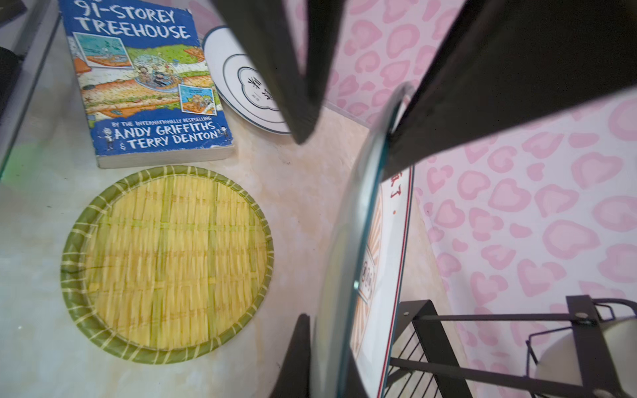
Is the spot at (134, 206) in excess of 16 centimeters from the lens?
yes
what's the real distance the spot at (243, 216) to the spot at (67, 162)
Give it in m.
approx 0.166 meters
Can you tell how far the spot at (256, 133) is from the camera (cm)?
Depth: 35.9 centimeters.
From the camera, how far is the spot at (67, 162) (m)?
That's 0.208 meters.
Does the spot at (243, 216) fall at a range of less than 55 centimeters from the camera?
yes
